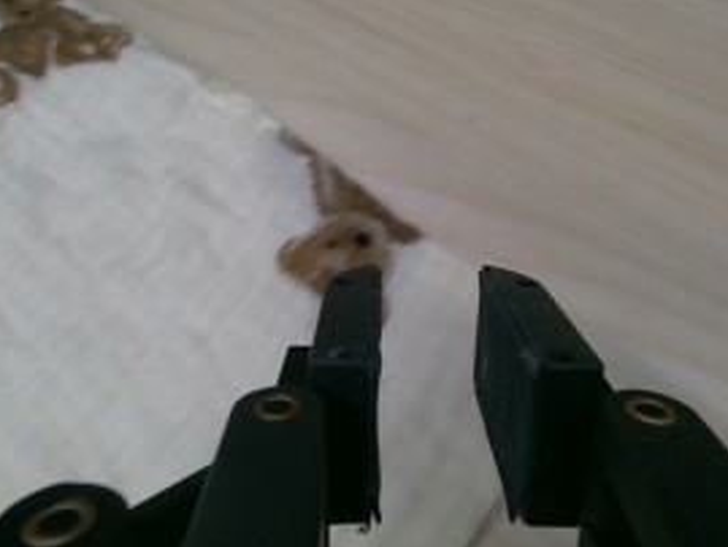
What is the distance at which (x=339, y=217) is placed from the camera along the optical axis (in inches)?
7.06

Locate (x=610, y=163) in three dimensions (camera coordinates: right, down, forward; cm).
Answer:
(7.5, -3.3, 17.7)

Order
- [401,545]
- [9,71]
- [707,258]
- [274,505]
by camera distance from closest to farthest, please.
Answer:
[274,505], [401,545], [707,258], [9,71]

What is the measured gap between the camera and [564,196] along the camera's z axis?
0.570ft

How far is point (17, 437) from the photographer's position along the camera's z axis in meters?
0.159

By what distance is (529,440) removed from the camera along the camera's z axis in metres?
0.074

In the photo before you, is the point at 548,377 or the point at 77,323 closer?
the point at 548,377

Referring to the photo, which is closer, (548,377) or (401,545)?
(548,377)

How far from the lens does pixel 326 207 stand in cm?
18.1

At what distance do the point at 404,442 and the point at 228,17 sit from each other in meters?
0.172

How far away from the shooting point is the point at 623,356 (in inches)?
5.95

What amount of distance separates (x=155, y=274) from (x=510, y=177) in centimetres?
11.1

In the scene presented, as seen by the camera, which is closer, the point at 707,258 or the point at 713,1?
the point at 707,258

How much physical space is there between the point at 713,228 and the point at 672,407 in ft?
0.382

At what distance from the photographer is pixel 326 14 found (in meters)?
0.220

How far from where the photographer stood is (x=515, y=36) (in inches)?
8.05

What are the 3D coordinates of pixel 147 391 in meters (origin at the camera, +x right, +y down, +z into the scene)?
(-0.059, 0.032, 0.161)

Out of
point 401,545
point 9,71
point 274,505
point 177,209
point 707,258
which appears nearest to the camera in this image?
point 274,505

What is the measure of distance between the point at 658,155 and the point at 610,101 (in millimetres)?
25

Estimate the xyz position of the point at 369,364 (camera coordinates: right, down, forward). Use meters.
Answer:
(0.001, 0.011, 0.074)

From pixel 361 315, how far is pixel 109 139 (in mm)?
155

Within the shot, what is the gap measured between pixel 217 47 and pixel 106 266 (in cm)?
9.3

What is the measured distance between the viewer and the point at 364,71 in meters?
0.205
